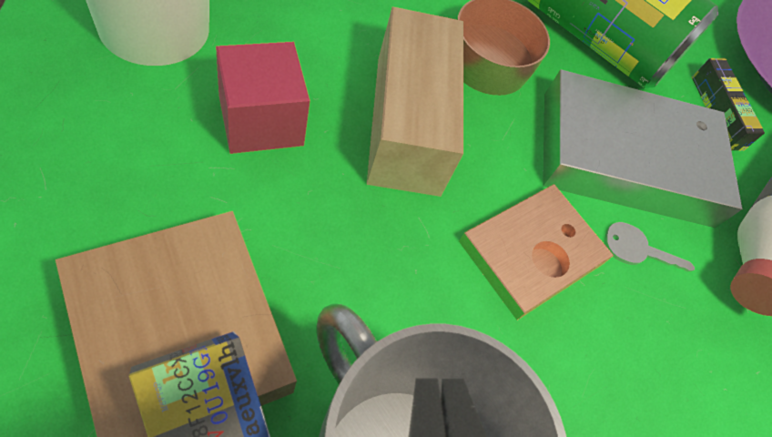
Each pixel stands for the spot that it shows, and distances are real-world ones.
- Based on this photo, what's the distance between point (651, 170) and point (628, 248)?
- 4.9 cm
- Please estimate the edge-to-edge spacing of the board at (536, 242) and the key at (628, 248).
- 0.8 cm
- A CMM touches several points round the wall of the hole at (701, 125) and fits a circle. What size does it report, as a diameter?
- 0.8 cm
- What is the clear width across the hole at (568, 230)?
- 0.9 cm
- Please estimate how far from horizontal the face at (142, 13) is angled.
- 88 deg
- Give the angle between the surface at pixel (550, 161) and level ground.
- 90 deg
